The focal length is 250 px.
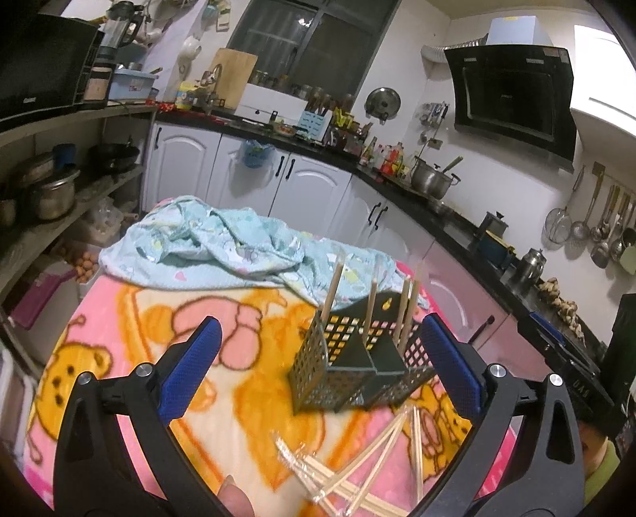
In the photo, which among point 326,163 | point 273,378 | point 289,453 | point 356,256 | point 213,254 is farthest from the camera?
point 326,163

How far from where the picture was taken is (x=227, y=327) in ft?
1.114

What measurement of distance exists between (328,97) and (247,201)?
1082 millimetres

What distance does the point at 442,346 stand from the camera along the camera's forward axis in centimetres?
8.8

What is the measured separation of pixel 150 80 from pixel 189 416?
1.413m

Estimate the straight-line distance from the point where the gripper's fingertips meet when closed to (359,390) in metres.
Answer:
0.183

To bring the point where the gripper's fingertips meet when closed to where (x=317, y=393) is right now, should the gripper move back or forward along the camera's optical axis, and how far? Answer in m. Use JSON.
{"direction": "forward", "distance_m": 0.115}

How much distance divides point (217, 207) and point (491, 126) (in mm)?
1704

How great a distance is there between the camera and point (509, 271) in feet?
2.306

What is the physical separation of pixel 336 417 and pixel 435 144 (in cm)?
186.6

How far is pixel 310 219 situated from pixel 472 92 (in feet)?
4.433

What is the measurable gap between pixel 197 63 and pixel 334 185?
1.414m

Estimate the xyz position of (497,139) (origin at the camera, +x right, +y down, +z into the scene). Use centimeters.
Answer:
(104.8, -66.4, 102.7)

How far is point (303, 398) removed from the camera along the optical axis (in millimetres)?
247

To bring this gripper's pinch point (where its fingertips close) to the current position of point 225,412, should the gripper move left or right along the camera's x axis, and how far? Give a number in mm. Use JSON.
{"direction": "left", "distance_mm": 107}

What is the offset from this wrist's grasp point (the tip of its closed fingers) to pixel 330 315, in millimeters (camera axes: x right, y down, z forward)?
(15, 37, 148)

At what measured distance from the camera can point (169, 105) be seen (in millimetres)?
1000

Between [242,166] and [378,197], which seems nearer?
[378,197]

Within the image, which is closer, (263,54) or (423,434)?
(423,434)

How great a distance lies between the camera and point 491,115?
3.165 ft

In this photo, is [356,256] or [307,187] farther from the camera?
[307,187]

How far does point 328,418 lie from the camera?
268 millimetres

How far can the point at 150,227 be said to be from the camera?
0.412 metres

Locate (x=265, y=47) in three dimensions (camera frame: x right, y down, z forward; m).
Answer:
(-0.422, -1.675, 1.433)

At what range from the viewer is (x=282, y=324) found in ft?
1.275

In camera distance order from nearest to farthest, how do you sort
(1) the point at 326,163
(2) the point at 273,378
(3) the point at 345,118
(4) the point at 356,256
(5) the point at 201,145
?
(2) the point at 273,378, (4) the point at 356,256, (5) the point at 201,145, (1) the point at 326,163, (3) the point at 345,118

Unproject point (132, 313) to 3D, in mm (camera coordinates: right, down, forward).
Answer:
(-270, 87, 274)
